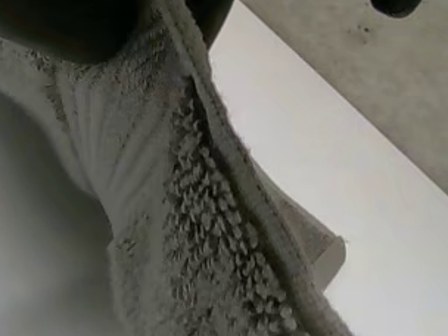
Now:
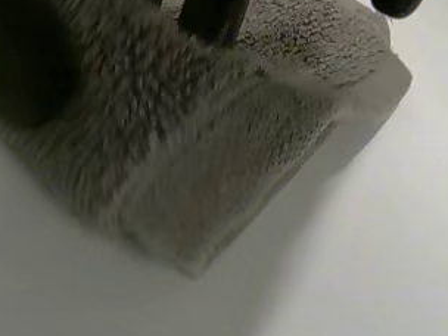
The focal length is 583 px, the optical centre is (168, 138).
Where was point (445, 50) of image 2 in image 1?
[363, 240]
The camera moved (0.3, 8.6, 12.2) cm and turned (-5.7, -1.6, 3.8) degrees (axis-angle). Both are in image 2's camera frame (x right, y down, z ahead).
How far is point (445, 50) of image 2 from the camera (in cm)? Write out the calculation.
In image 1: (363, 240)
Lens distortion: small
With the camera's turn undone = (363, 240) rotated by (5.7, 1.6, -3.8) degrees = (383, 168)
Parallax in y = 168 - 50 = 118 px
Pixels from centre = 168 - 138 = 30 px
Depth = (focal length * move down - pixels from centre * move ahead) / parallax = (583 * 8.6 - 30 * 12.2) / 118 = (5013.8 - 366) / 118 = 4647.8 / 118 = 39.4 cm
